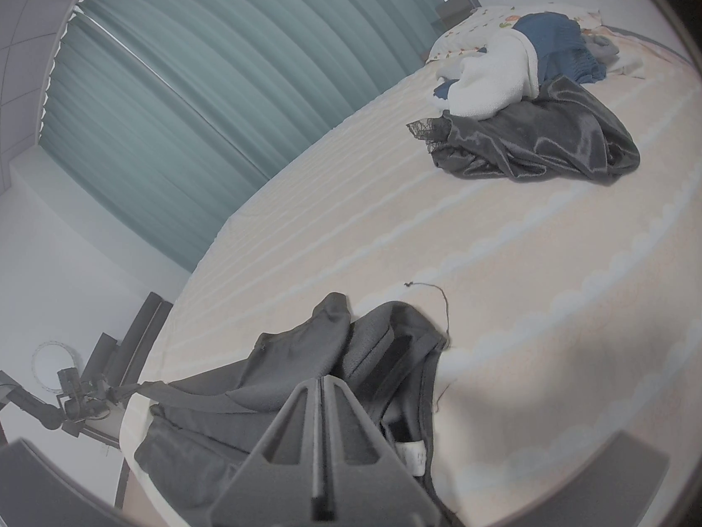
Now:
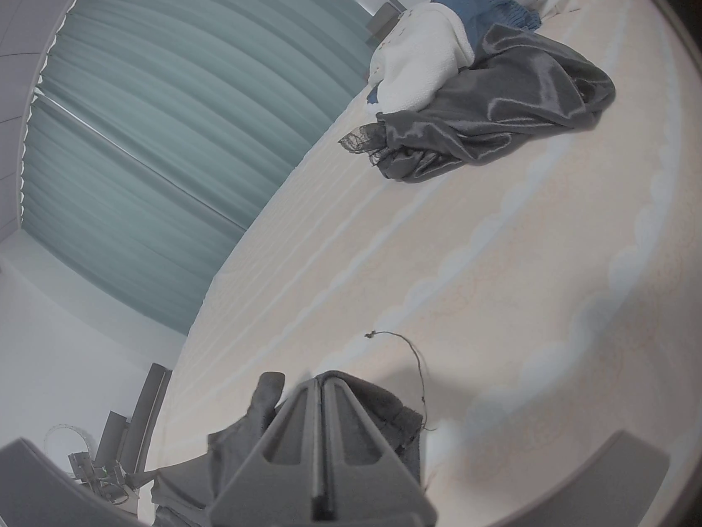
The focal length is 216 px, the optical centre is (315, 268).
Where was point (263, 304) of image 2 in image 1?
[297, 249]
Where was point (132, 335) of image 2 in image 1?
[136, 262]
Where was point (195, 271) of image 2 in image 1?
[209, 210]
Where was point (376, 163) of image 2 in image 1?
[431, 151]
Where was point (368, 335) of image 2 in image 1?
[407, 284]
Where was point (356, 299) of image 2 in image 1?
[398, 257]
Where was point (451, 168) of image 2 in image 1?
[494, 177]
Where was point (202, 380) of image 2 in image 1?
[217, 310]
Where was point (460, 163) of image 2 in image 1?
[502, 175]
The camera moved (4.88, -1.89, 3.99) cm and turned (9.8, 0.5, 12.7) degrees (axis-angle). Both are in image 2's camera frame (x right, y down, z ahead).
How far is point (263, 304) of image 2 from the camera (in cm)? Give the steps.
Match in image 1: (297, 249)
Lens distortion: small
Without the rotation = (297, 249) rotated by (-9.8, -0.5, -12.7) degrees = (295, 290)
Parallax in x = 295 − 263 = 32 px
Pixels from centre = 295 − 315 = -20 px
Depth = (focal length × move right − pixels from centre × move ahead) ÷ parallax = (216 × 4.88 − (-20) × 3.99) ÷ 32 = (1054.08 − (-79.8)) ÷ 32 = 1133.88 ÷ 32 = 35.4 cm
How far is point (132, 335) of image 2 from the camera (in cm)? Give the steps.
Match in image 1: (136, 262)
Lens distortion: too large to triangulate
Depth ≈ 179.5 cm
